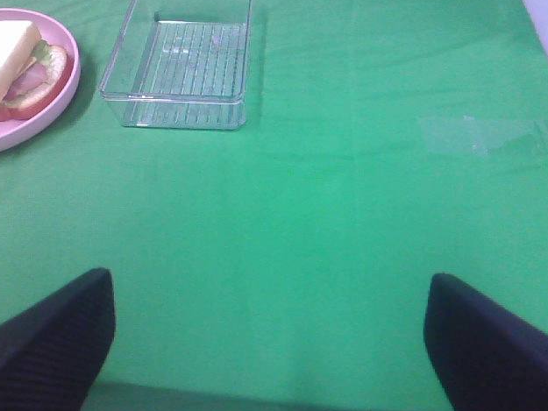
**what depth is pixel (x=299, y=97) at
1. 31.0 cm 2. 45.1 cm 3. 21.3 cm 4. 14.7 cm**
2

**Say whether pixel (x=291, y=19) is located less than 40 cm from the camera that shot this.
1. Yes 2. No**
2

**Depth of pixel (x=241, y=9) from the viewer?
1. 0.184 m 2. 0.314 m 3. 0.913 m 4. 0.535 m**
4

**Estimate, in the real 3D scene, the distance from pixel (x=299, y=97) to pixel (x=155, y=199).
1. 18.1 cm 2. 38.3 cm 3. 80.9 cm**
1

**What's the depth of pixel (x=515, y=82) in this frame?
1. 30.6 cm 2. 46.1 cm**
2

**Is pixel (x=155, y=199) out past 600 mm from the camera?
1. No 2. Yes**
1

